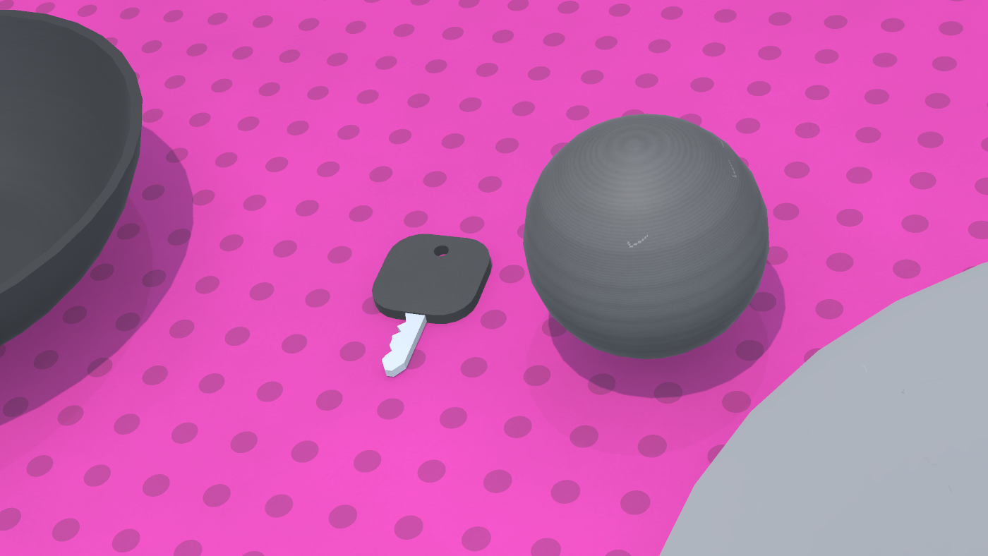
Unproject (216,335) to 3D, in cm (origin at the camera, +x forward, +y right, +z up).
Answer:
(41.3, -7.1, -1.5)

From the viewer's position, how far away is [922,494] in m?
0.333

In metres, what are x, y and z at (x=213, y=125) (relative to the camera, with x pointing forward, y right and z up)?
(0.476, -0.083, 0.045)

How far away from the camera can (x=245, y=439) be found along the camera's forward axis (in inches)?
15.22

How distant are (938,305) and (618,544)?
0.088 m

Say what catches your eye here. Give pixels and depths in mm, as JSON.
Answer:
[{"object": "ball", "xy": [646, 236], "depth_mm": 345}]

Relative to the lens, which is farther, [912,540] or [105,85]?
[105,85]

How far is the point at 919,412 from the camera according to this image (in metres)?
0.342

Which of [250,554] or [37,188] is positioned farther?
[37,188]

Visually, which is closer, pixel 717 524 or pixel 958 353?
pixel 717 524

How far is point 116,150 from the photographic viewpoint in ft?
1.433

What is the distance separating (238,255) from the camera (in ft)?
1.422

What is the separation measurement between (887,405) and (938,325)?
2.3cm

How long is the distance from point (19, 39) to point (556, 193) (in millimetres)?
188

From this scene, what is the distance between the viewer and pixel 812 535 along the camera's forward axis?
1.067 ft

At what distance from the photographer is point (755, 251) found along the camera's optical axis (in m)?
0.357

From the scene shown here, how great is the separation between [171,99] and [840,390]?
0.780 feet

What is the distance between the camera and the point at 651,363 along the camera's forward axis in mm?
383
